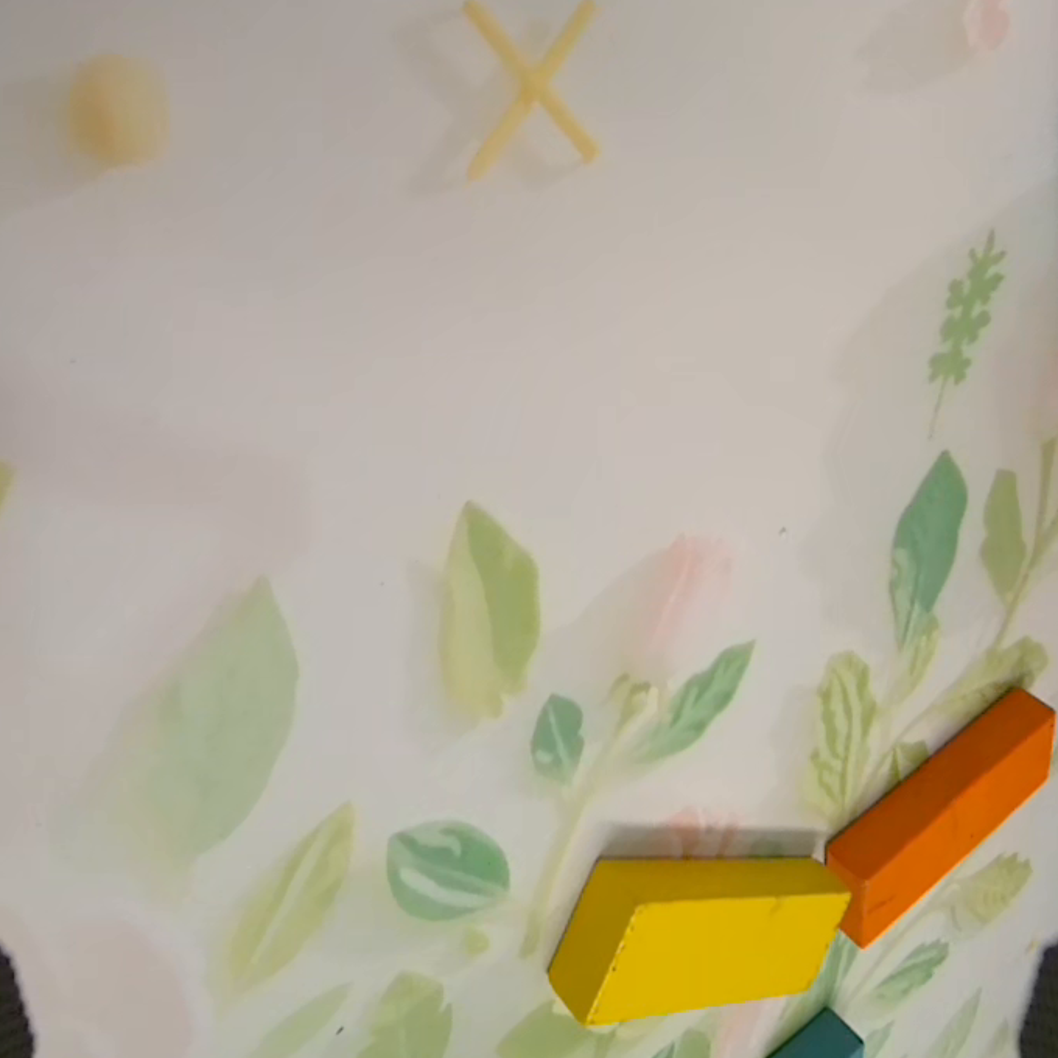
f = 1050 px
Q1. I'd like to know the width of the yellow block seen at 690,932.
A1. About 36 mm

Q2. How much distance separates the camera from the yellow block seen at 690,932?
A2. About 239 mm

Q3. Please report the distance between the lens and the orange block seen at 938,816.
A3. About 294 mm

